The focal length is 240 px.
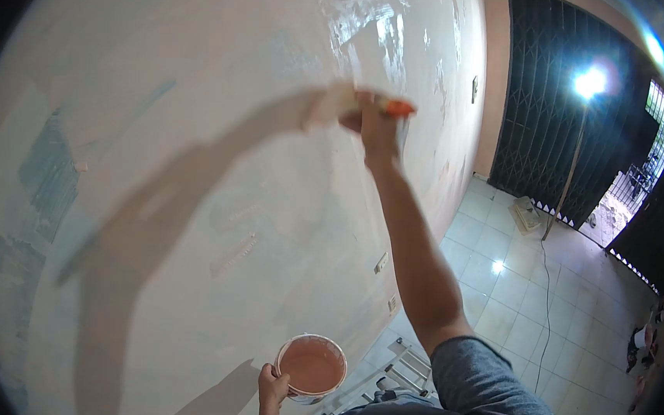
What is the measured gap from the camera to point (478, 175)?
9.068 feet

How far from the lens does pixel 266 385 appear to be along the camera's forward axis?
407mm

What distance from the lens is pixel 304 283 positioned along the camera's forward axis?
611mm

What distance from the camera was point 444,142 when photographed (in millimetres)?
1158

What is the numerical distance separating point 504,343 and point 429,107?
2282 millimetres

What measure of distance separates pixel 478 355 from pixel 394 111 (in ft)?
1.047

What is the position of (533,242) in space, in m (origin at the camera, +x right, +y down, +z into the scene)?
(2.257, 0.360, 1.953)

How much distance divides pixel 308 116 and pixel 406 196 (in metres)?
0.226

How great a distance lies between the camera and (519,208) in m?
2.243

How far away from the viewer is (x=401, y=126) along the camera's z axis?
0.296 meters

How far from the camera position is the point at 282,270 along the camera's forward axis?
0.518m

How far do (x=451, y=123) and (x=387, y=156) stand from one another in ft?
3.633

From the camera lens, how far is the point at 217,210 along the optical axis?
338mm

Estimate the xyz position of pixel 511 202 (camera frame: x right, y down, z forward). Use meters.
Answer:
(2.254, -0.085, 2.376)

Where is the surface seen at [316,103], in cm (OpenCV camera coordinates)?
(-2.8, -18.8, 40.2)

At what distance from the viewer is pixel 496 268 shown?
7.075 ft
